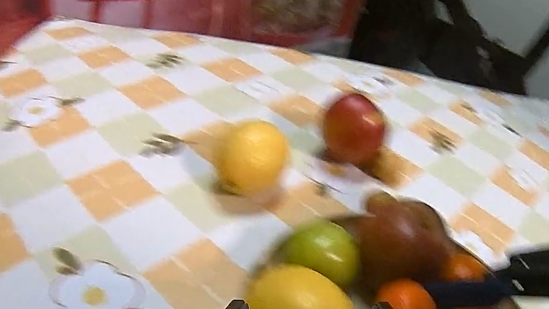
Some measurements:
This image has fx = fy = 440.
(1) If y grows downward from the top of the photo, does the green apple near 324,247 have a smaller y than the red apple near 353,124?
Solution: no
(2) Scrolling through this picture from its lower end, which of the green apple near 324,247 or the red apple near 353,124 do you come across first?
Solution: the green apple
